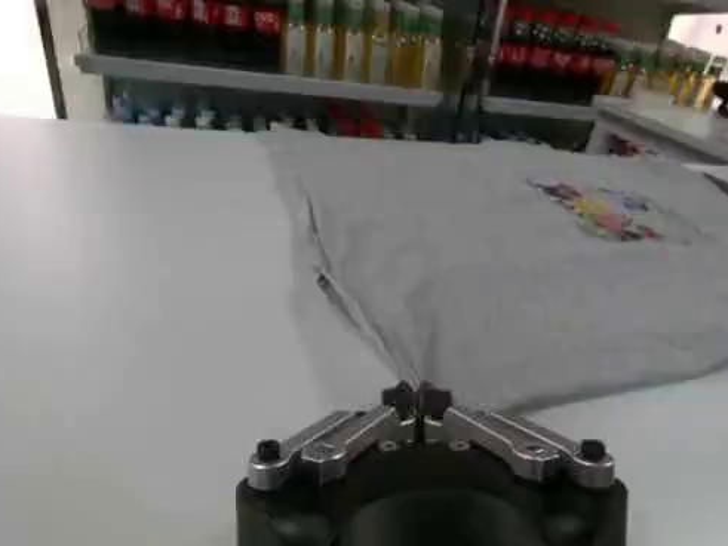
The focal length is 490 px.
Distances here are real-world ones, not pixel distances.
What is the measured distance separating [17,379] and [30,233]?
4.73 inches

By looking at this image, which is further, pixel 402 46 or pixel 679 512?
pixel 402 46

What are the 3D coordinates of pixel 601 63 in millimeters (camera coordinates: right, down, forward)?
(689, -608, 1387)

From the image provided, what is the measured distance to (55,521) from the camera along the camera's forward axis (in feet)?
0.51

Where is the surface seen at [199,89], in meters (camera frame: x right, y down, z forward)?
(-0.412, -0.459, 1.249)

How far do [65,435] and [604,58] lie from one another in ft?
5.34

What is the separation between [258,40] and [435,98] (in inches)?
18.99

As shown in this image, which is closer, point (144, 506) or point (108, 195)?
point (144, 506)

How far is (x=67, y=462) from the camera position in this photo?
170mm

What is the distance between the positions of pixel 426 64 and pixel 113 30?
0.75 meters

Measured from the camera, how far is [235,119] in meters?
1.27

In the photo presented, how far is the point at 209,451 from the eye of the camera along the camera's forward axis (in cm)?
18.2

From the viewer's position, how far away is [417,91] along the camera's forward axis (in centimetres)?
131.4

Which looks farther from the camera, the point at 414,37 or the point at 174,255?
the point at 414,37

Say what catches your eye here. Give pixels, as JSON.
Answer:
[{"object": "tented cloth point", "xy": [417, 358]}]

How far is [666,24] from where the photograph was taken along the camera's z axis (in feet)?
4.68

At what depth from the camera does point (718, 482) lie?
0.19 metres

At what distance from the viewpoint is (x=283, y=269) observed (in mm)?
287
